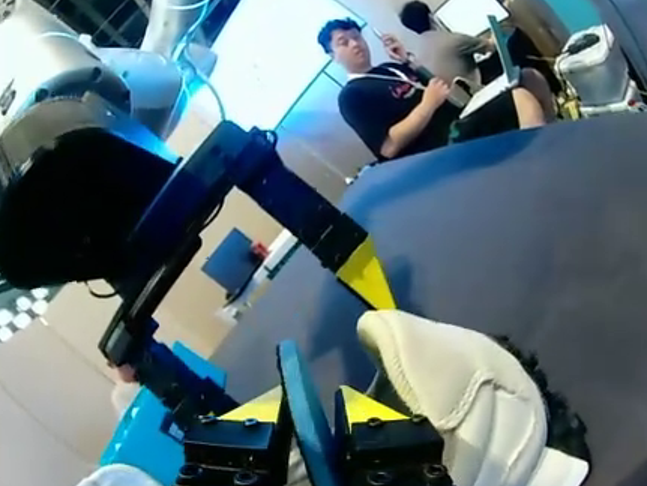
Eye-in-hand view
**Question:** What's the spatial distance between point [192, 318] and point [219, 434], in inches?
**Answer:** 105.2 in.

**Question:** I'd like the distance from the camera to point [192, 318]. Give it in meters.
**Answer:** 2.449 m.

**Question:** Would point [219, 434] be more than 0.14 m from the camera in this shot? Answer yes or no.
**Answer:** No.

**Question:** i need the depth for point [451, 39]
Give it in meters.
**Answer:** 1.507 m.

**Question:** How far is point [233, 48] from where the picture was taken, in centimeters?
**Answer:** 155.4 cm.

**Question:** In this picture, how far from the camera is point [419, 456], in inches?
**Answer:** 2.5 in.

